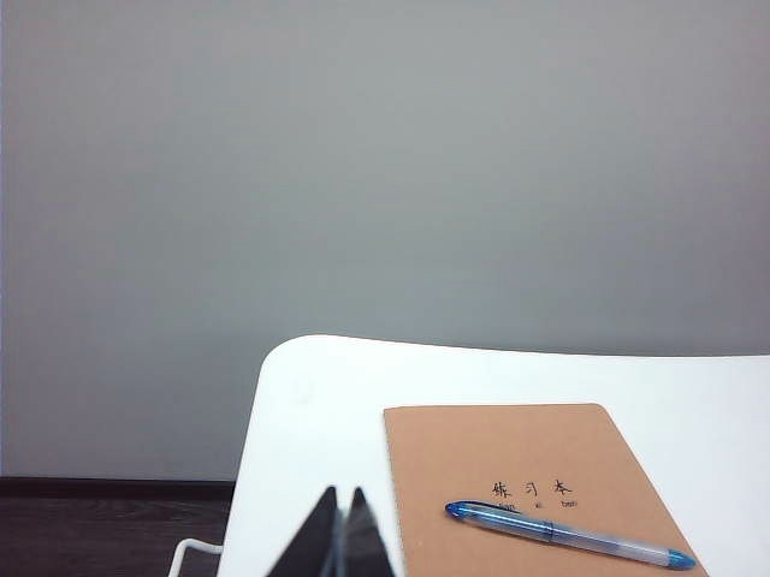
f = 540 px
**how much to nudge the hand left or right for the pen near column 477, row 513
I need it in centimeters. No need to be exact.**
6 centimeters to the right to line up with the pen near column 477, row 513.

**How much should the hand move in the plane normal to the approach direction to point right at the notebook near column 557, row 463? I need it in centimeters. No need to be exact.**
To line the gripper up with the notebook near column 557, row 463 in its own frame, it should move 12 centimeters to the right and 22 centimeters down.

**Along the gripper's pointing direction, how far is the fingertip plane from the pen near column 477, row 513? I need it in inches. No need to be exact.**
7 inches ahead.

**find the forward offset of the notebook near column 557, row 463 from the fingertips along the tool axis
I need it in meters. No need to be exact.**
Roughly 0.22 meters.

